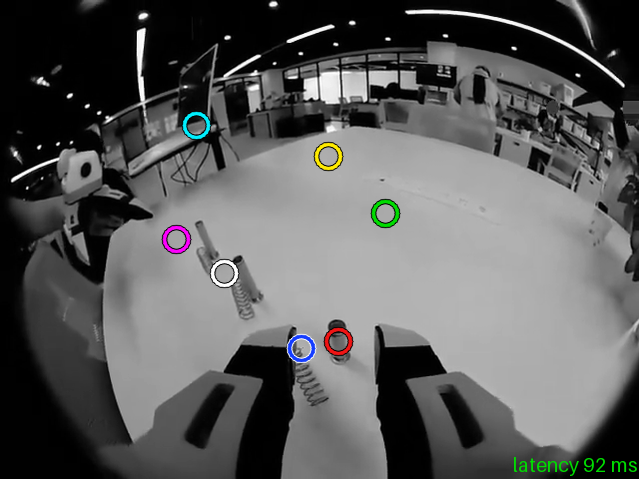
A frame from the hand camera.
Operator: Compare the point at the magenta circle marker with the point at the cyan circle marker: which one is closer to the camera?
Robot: The nearer one is the point at the magenta circle marker.
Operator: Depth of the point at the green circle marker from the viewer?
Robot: About 33.2 cm from the camera.
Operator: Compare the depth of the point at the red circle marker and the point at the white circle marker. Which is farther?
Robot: The more distant is the point at the white circle marker.
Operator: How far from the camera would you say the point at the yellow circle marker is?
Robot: That's 61.3 cm.
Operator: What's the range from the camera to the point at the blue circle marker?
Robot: Maybe 16.6 cm.
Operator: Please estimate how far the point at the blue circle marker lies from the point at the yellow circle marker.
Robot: They're about 56.0 cm apart.
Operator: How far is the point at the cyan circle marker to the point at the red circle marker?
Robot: Looks like 65.3 cm.
